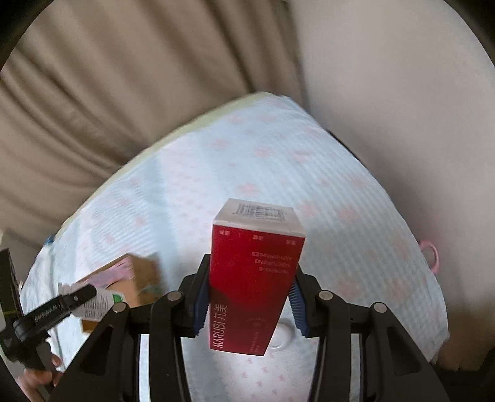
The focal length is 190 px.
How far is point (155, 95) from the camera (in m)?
0.551
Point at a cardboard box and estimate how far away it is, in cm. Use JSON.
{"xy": [139, 289], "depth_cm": 33.8}
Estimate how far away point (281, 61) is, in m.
0.579
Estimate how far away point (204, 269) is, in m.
0.099
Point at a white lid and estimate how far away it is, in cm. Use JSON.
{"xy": [250, 215], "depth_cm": 9.9}
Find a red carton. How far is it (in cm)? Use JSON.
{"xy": [258, 240], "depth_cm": 8.4}
